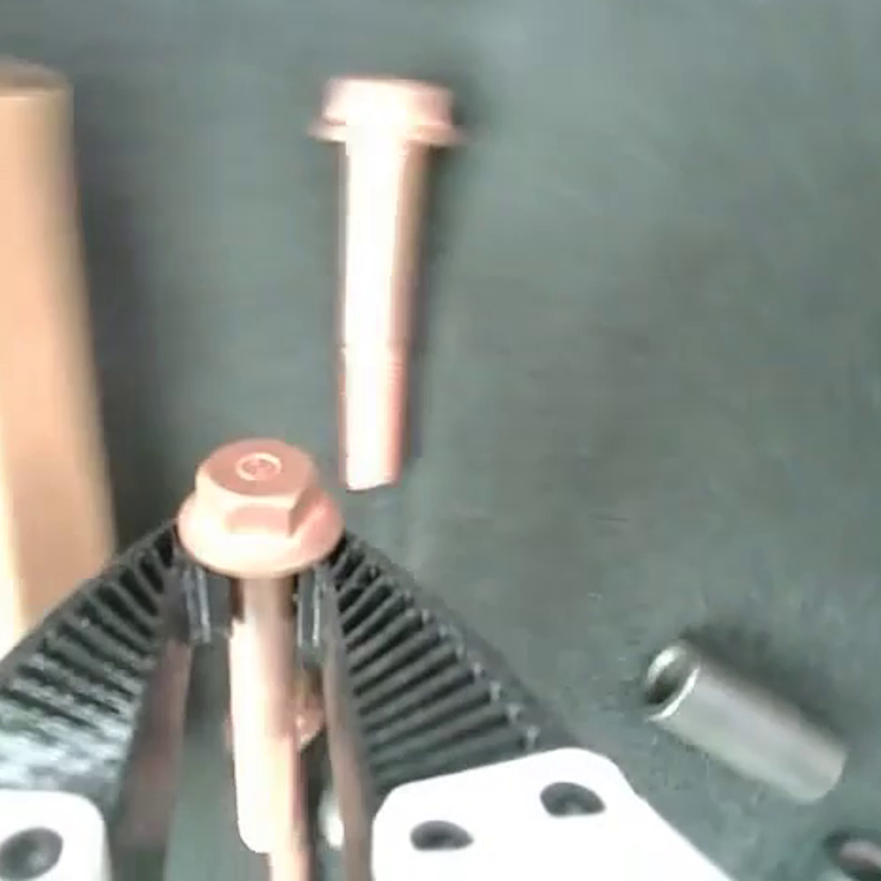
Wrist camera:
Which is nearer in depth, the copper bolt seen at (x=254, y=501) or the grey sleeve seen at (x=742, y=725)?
the copper bolt
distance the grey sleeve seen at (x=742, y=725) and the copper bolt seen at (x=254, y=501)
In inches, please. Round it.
about 5 inches
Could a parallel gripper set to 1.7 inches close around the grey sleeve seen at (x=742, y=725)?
yes
